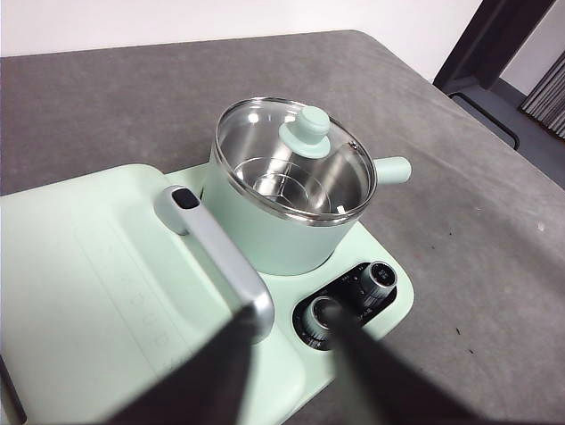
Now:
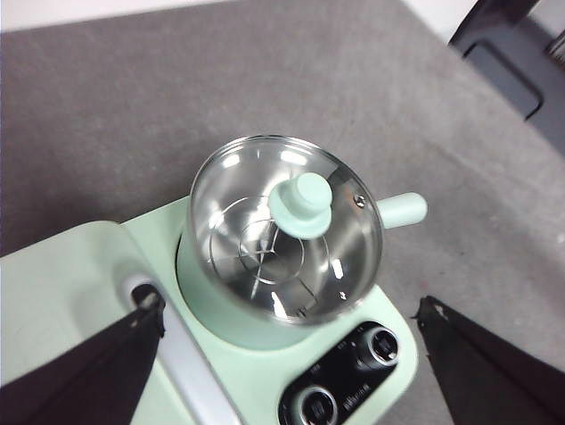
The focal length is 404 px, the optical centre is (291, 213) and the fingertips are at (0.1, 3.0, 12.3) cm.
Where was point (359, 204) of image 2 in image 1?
[353, 147]
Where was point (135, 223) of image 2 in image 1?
[167, 175]
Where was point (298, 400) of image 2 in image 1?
[309, 306]
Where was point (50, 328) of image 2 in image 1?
[102, 228]
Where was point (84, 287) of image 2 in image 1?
[129, 203]
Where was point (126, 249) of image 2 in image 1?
[161, 182]
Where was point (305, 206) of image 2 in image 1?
[310, 127]
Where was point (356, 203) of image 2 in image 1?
[351, 145]
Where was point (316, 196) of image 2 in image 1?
[319, 119]
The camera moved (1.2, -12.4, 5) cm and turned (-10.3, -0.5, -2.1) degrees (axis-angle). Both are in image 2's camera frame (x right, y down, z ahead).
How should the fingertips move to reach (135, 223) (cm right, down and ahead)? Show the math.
Match in image 1: (167, 175)
Lens distortion: small
Without the rotation = (167, 175) rotated by (10.3, 0.5, 2.1) degrees = (169, 95)
Parallax in y = 95 - 223 = -128 px
Pixels from centre = 95 - 213 = -118 px
Depth = (focal length * move down - pixels from centre * move ahead) / parallax = (404 * (-12.4) - (-118) * 5) / (-128) = (-5009.6 - (-590)) / (-128) = -4419.6 / (-128) = 34.5 cm
Right of the camera = (x - centre x) * depth / focal length = (135 - 291) * 34.5 / 404 = -13.3 cm
Down from the camera = (y - centre y) * depth / focal length = (223 - 213) * 34.5 / 404 = 0.9 cm
Offset = (right, down, depth) - fingertips = (-13.3, 0.9, 34.5) - (0.1, 3.0, 12.3) = (-13.4, -2.1, 22.2) cm
Between the fingers? no
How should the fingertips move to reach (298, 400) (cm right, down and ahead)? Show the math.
Match in image 1: (309, 306)
Lens distortion: small
Without the rotation = (309, 306) rotated by (10.3, 0.5, 2.1) degrees = (310, 232)
Parallax in y = 232 - 400 = -168 px
Pixels from centre = 232 - 213 = 19 px
Depth = (focal length * move down - pixels from centre * move ahead) / parallax = (404 * (-12.4) - 19 * 5) / (-168) = (-5009.6 - 95) / (-168) = -5104.6 / (-168) = 30.4 cm
Right of the camera ~ 0.5 cm
Down from the camera ~ 13.9 cm
Offset = (right, down, depth) - fingertips = (0.5, 13.9, 30.4) - (0.1, 3.0, 12.3) = (0.4, 10.9, 18.1) cm
Between the fingers? no
